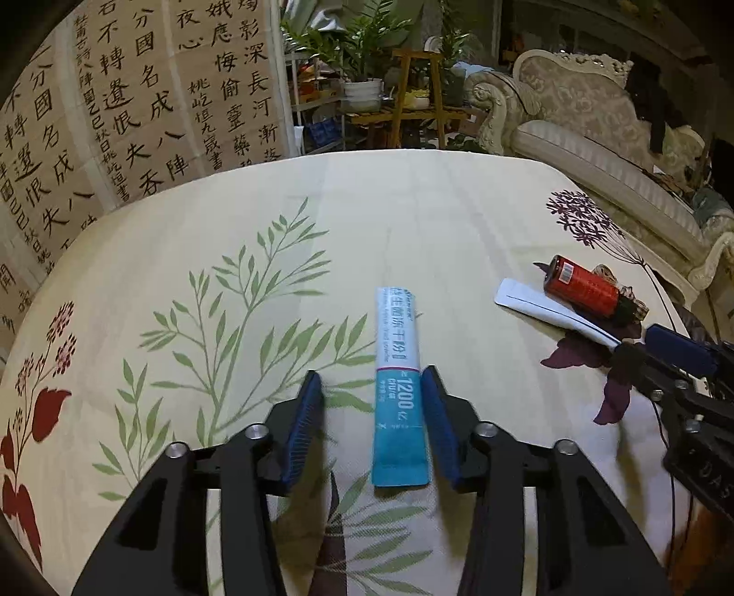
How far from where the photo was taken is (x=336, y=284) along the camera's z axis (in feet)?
0.539

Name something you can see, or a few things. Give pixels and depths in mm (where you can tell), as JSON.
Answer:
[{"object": "flowered tablecloth", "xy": [413, 220], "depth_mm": 202}, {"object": "calligraphy screen", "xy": [137, 115]}]

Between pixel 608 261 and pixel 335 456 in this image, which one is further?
pixel 608 261

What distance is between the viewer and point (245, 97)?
0.610m

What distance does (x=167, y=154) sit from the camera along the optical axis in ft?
1.751

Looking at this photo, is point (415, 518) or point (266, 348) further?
point (266, 348)

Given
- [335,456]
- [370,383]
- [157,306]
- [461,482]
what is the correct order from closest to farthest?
[461,482] → [335,456] → [370,383] → [157,306]

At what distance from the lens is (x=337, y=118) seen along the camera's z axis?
1119 millimetres

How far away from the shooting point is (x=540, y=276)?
0.541 feet

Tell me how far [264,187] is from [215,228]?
0.070 m

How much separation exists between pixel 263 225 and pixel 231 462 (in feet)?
0.611

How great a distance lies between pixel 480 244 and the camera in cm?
18.5

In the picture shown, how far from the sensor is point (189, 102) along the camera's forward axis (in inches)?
19.08

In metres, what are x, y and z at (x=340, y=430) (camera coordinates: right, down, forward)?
(-0.013, 0.052, 0.112)

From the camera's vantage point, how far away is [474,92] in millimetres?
1097

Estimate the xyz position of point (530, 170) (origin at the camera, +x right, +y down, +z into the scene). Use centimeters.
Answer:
(19.5, -16.8, 27.3)

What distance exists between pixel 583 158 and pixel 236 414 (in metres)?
1.569

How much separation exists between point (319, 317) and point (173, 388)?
0.093m
